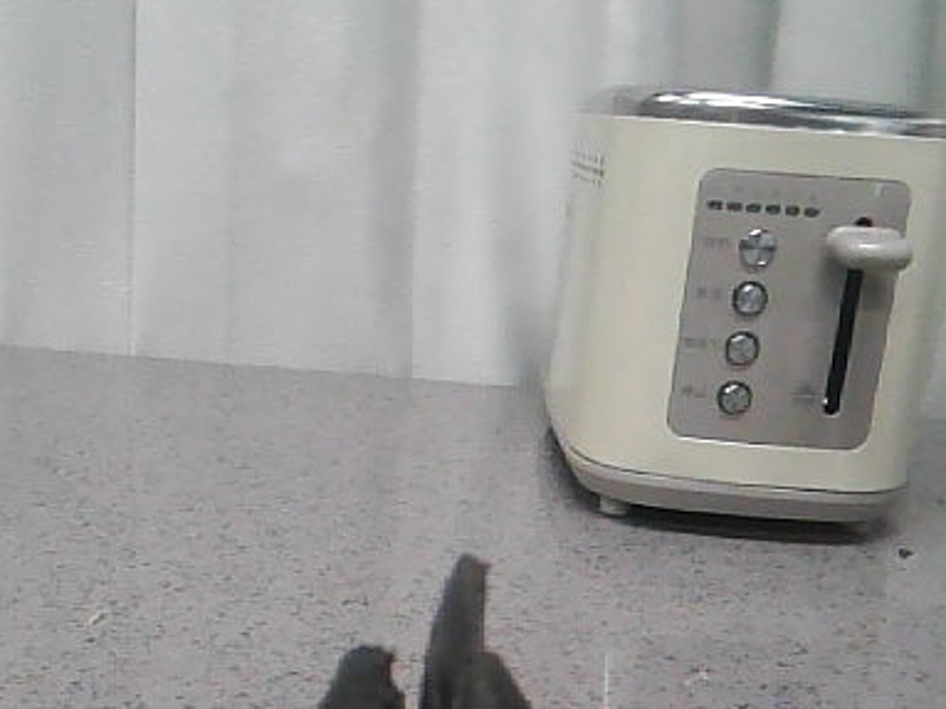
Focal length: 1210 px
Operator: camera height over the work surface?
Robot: It's 17.4 centimeters up.
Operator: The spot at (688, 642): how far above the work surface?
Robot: Its height is 0.0 centimeters.
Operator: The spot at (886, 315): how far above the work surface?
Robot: It's 9.9 centimeters up.
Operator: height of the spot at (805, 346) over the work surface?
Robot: Its height is 8.5 centimeters.
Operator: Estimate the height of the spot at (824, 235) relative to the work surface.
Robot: Its height is 12.9 centimeters.
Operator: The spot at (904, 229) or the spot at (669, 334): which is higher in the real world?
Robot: It's the spot at (904, 229).
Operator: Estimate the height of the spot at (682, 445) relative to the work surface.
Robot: It's 4.0 centimeters up.
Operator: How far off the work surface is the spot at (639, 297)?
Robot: It's 9.9 centimeters up.
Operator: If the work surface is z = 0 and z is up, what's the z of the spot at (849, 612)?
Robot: Its height is 0.0 centimeters.
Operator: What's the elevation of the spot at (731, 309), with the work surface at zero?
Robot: It's 9.8 centimeters up.
